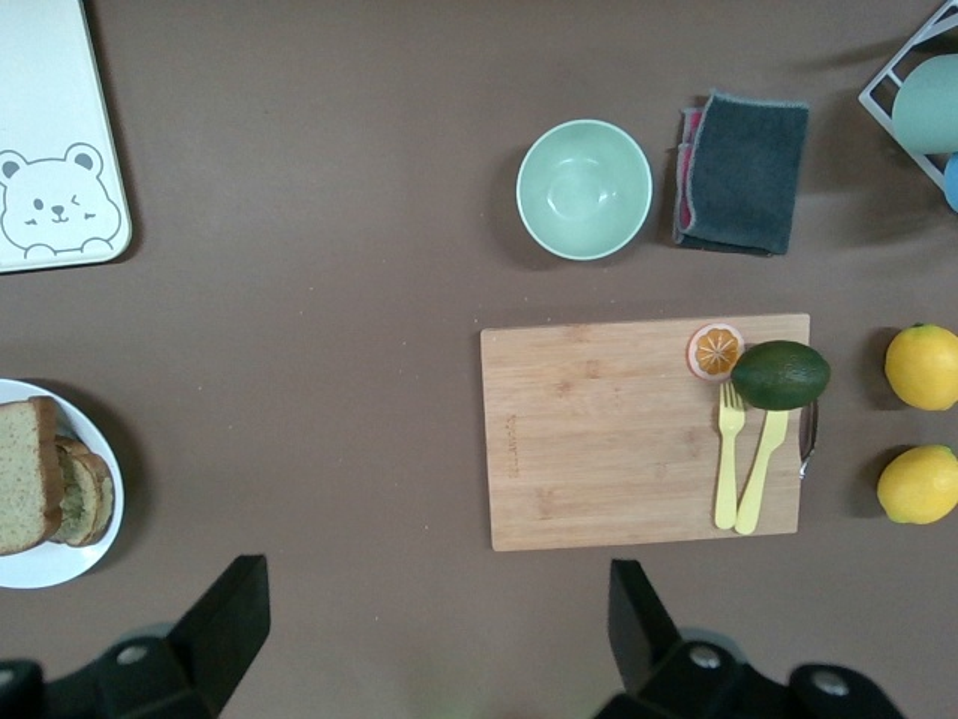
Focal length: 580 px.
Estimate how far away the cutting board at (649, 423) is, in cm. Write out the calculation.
Actual span ≈ 23.6 cm
Edges: (644, 322), (655, 540)
Apparent span = √((655 - 644)² + (540 - 322)²) = 218 px
Distance = focal length · actual span / apparent span = 580 · 23.6 / 218 = 62.8 cm
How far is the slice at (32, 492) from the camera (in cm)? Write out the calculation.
Actual span ≈ 14.1 cm
Edges: (32, 397), (32, 545)
Apparent span = 545 - 397 = 148 px
Distance = focal length · actual span / apparent span = 580 · 14.1 / 148 = 55.3 cm
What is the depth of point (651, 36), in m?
0.537
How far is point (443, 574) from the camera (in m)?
0.636
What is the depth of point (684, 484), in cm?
60.6
